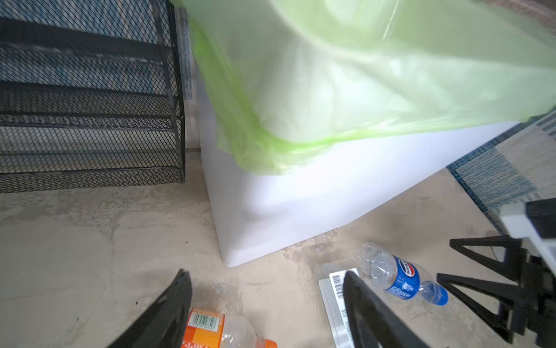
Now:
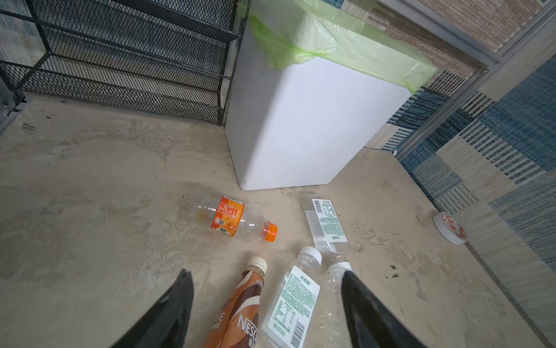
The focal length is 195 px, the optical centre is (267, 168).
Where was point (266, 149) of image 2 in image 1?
[250, 244]
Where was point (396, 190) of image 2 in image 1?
[439, 208]
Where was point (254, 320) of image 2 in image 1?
out of view
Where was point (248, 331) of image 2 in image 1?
out of view
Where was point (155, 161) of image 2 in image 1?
[96, 244]
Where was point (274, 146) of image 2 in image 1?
[261, 239]
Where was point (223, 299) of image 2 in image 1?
out of view
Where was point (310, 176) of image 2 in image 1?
[325, 229]
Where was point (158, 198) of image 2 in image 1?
[97, 315]
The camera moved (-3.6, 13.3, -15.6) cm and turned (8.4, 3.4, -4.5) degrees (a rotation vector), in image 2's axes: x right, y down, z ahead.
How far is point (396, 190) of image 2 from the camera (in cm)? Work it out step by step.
In image 1: (439, 208)
Lens distortion: small
Corrected for the turn = (439, 208) rotated by (-8.4, -3.4, 4.5) degrees = (422, 249)
Disparity in y = 249 − 190 = 59 px
Pixels from centre = 249 − 168 = 81 px
Depth = (focal length × move down − pixels from centre × move ahead) / disparity = (195 × 13.3 − 81 × (-15.6)) / 59 = (2593.5 − (-1263.6)) / 59 = 3857.1 / 59 = 65.4 cm
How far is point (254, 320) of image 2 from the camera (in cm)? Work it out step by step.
In image 1: out of view, so can't triangulate
Depth ≈ 24.8 cm
